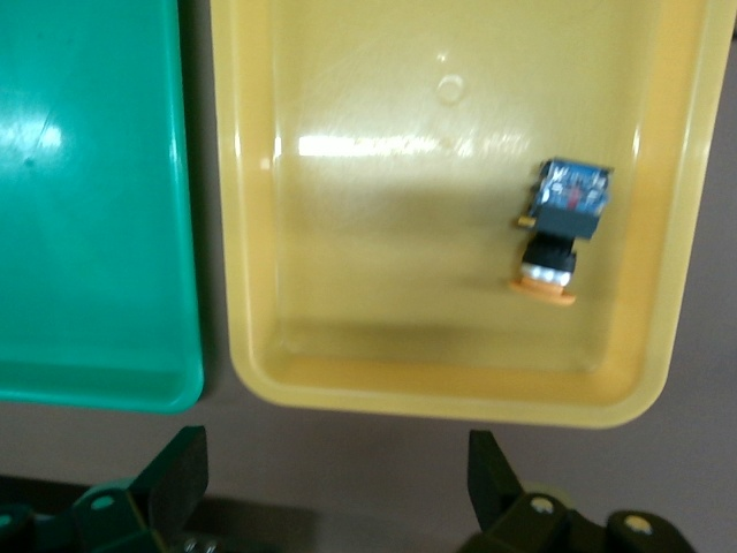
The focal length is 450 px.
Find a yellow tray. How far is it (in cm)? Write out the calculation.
Pixel: (387, 127)
Opposite edges: (223, 213), (696, 213)
Span in the image = 696 - 223 = 473 px
Physical span: about 26.4 cm
Distance = focal length * physical span / span in the image = 450 * 26.4 / 473 = 25.1 cm
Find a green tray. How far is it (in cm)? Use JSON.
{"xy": [100, 328], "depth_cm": 32.3}
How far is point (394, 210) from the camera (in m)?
0.280
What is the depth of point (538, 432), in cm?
30.2
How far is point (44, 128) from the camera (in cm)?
29.4
